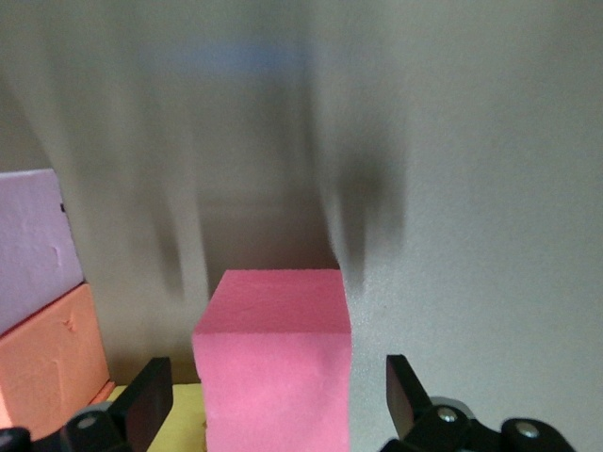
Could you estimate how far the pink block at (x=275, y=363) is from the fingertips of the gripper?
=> ~1.4 inches
